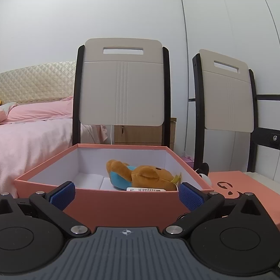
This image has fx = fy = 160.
What's the depth to the quilted headboard at (x=20, y=86)? I need it in metres. Just the number.
1.120
Work out how far the spot at (x=260, y=165) is from the camera's viewpoint. I need it in metres. Just the number.
0.604
Which is further off, the open pink box at (x=119, y=200) or the brown bear plush at (x=141, y=175)?
brown bear plush
Is the distance from the camera to the spot at (x=121, y=94) greater than the distance to the spot at (x=152, y=219)?
Yes
How much distance lies between the spot at (x=86, y=127) and the brown bear plush at (x=141, y=175), point to point? I need it in metres. Just the number.
0.541
